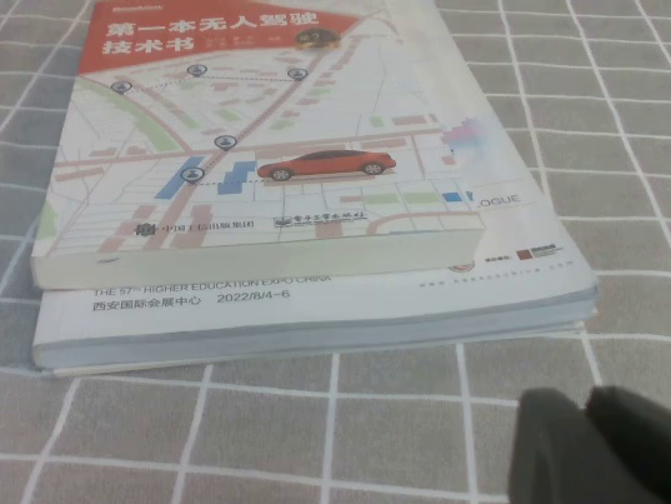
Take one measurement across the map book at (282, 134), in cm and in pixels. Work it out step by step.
Physical size ≈ 19.8 cm
Edges: (59, 146), (475, 125)
Apparent size = sqrt((475 - 59)^2 + (146 - 125)^2) = 417 px
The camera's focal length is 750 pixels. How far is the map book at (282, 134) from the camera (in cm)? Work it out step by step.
Distance from the camera = focal length * physical size / apparent size = 750 * 19.8 / 417 = 35.6 cm
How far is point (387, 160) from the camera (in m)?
0.33
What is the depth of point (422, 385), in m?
0.28
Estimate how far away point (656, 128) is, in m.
0.41
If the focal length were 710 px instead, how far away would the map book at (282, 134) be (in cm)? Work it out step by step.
Distance from the camera = focal length * physical size / apparent size = 710 * 19.8 / 417 = 33.7 cm
